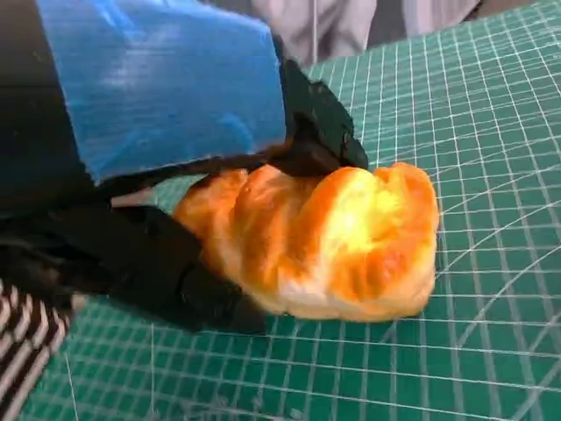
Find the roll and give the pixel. (333,236)
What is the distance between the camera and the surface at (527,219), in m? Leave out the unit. 0.133
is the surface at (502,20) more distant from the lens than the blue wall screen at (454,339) no blue wall screen in view
